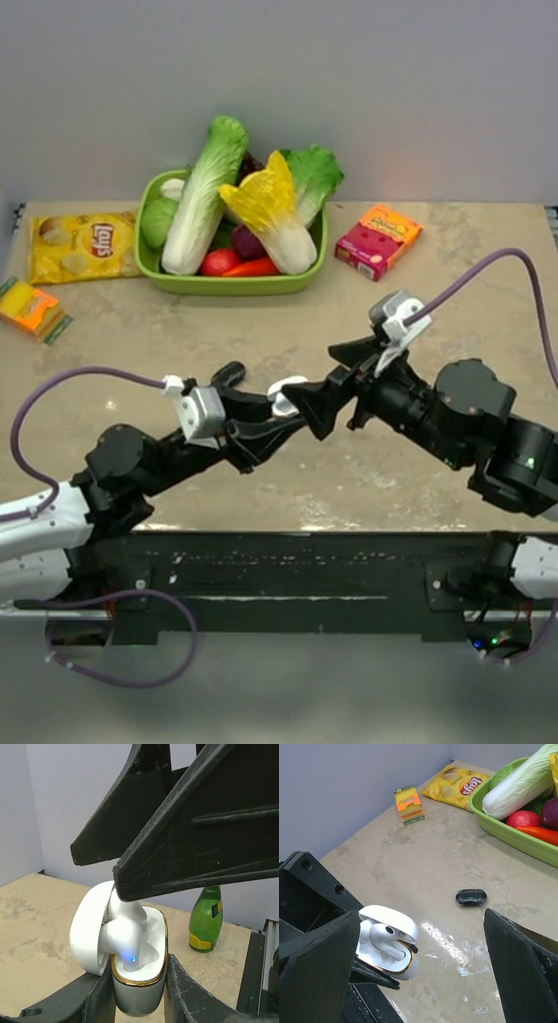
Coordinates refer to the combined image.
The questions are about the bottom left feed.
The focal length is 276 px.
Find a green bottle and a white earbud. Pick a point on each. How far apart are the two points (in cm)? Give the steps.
Green bottle: at (206, 920), depth ≈ 55.5 cm
White earbud: at (125, 940), depth ≈ 10.2 cm
Offset in the image plane ≈ 11.2 cm
Depth offset = 55.5 - 10.2 = 45.3 cm
Total distance = √(offset in the image plane² + depth offset²) = √(11.2² + 45.3²) = 46.7 cm
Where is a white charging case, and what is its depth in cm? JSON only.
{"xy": [136, 988], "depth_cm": 10.3}
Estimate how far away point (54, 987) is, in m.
0.488
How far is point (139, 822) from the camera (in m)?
0.180
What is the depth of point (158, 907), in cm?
76.0
